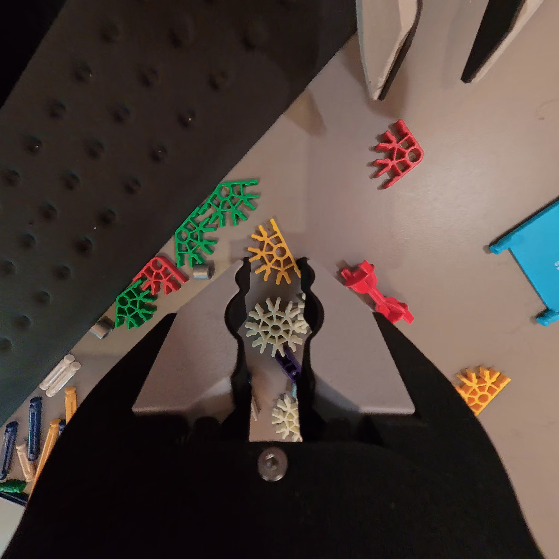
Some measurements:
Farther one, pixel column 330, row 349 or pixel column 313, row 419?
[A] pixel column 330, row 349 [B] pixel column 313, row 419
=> B
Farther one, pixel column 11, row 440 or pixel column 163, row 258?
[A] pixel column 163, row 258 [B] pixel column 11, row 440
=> B
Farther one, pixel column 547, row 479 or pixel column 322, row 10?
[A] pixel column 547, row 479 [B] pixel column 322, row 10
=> A
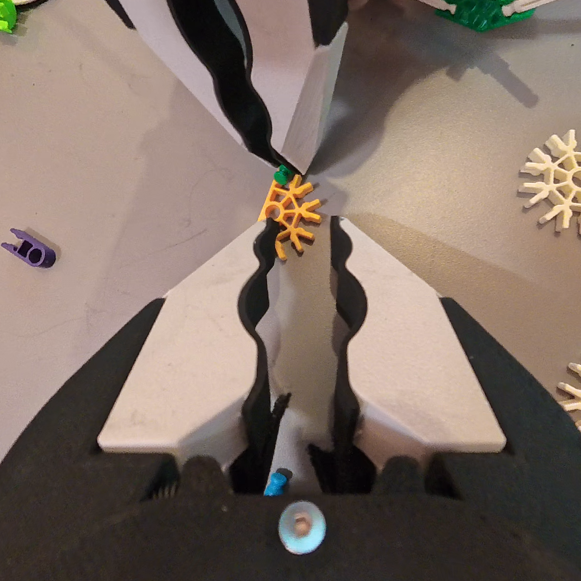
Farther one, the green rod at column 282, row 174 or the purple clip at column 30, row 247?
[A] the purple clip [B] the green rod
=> A
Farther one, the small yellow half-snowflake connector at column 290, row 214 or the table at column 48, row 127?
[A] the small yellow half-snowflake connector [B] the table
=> B
